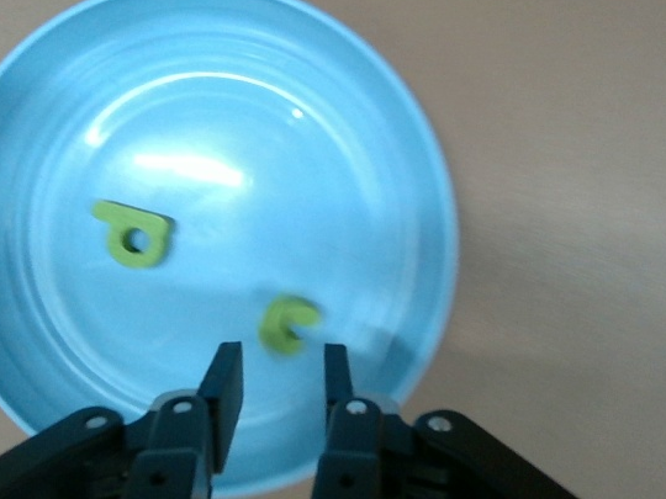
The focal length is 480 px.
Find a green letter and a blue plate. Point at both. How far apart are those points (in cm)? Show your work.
Green letter: at (286, 324), depth ≈ 19.8 cm
Blue plate: at (222, 69), depth ≈ 19.1 cm
Offset in the image plane ≈ 10.7 cm
Depth offset = 19.8 - 19.1 = 0.7 cm
Straight-line distance = sqrt(offset in the image plane^2 + depth offset^2) = sqrt(10.7^2 + 0.7^2) = 10.7 cm
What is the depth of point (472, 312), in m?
0.21
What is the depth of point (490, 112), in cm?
20.2
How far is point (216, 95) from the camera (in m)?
0.19
